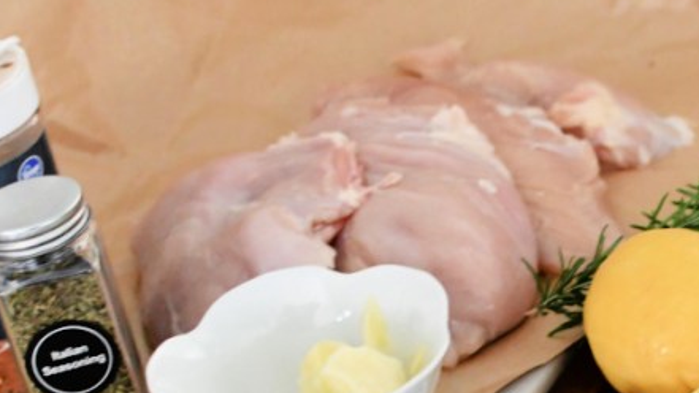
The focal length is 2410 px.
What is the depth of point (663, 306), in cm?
84.0
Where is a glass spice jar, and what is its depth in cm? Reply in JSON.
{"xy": [64, 319], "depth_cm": 82.4}
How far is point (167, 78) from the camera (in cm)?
106.9
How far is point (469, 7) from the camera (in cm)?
112.9
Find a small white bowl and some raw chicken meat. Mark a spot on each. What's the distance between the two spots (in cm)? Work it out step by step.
Small white bowl: at (270, 360), depth: about 85.3 cm
Raw chicken meat: at (412, 190), depth: about 92.7 cm
Difference across the image: about 7.8 cm
Depth difference = 92.7 - 85.3 = 7.4 cm
Straight-line distance = sqrt(difference across the image^2 + depth difference^2) = sqrt(7.8^2 + 7.4^2) = 10.8 cm
